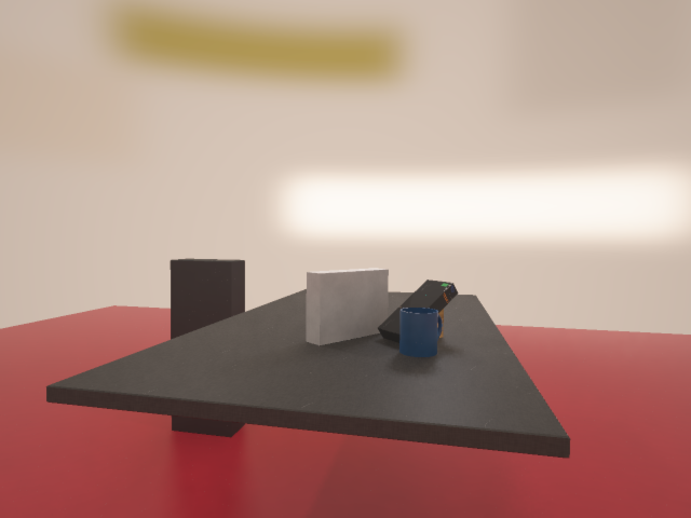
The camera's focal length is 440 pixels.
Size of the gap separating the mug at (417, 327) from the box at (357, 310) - 14.9cm
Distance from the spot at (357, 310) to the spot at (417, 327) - 21.7cm
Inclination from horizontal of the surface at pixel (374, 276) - 90°
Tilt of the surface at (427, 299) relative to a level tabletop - 34°
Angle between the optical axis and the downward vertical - 87°
